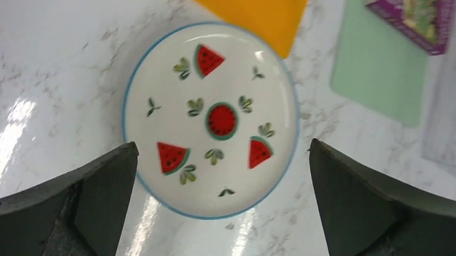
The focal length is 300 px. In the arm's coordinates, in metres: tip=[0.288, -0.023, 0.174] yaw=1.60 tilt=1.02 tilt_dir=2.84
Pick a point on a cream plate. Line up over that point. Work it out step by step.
Cream plate: at (209, 118)
Where the gripper would land: (147, 139)
Error right in the picture ≈ 0.067 m
Error up in the picture ≈ 0.022 m
Picture right, in the arm's axes = (cos(yaw), sin(yaw)) = (cos(1.60), sin(1.60)) = (-0.029, 1.000)
Picture up, in the arm's axes = (-sin(yaw), cos(yaw)) = (-1.000, -0.029)
Move = error right * picture right + error up * picture up = 0.067 * (-0.029, 1.000) + 0.022 * (-1.000, -0.029) = (-0.024, 0.066) m
New position = tip + move = (0.288, -0.023) + (-0.024, 0.066) = (0.264, 0.043) m
Distance to move = sqrt((-0.024)^2 + 0.066^2) = 0.070 m
Lined up to begin with (within 0.02 m)? 0.070 >= 0.02, so no
